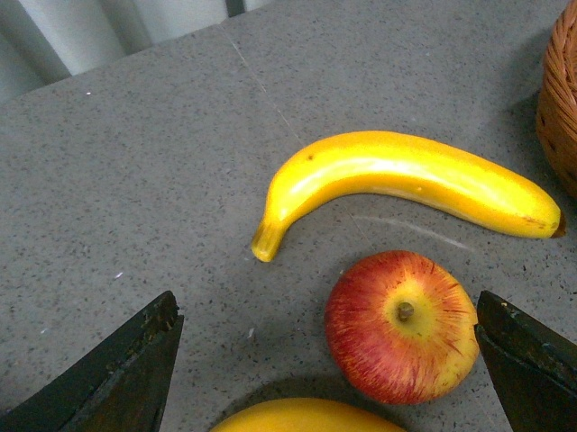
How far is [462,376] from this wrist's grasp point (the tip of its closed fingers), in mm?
93

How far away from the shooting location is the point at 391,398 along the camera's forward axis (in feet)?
0.51

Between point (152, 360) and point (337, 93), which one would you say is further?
point (337, 93)

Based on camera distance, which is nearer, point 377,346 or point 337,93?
point 377,346

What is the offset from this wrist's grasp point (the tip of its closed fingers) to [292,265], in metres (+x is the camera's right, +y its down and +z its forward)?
(-0.006, 0.008, 0.133)

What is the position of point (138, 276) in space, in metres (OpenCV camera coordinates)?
(-0.097, 0.036, 0.234)

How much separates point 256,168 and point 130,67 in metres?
0.17

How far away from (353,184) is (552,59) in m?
0.15

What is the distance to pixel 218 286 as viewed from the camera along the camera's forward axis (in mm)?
230

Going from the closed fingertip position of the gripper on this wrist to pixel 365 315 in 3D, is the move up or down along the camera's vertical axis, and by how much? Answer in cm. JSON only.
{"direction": "down", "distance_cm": 2.1}

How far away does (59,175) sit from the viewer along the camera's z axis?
0.27 meters

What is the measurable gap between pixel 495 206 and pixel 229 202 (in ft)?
0.56

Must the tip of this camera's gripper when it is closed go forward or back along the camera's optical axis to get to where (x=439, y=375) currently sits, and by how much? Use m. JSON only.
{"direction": "forward", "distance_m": 0.046}

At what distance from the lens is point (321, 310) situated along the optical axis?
0.22 metres

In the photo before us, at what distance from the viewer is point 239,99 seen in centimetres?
30.1

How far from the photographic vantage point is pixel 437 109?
290 mm

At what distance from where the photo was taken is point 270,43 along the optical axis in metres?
0.33

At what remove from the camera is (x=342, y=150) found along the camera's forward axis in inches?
9.01

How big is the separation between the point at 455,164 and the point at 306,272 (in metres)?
0.11

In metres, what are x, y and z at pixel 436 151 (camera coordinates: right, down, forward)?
(0.092, -0.043, 0.223)

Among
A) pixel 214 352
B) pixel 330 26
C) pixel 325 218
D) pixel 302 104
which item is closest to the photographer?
pixel 214 352

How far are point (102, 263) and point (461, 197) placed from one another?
0.768 feet

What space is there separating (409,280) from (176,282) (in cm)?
14.5

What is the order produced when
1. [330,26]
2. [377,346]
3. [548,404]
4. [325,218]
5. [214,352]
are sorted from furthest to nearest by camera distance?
[330,26] > [325,218] > [214,352] > [377,346] > [548,404]

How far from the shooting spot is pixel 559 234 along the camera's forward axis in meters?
0.21

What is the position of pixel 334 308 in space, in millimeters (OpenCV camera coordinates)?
(22, 41, 171)
